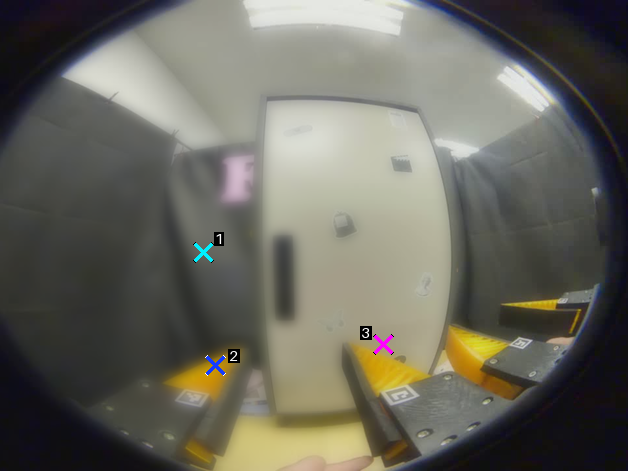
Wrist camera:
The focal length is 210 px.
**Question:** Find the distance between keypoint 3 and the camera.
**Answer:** 36.6 cm

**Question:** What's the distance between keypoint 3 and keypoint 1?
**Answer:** 92.6 cm

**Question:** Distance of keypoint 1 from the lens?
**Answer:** 94.5 cm

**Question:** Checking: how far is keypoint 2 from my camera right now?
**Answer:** 9.6 cm

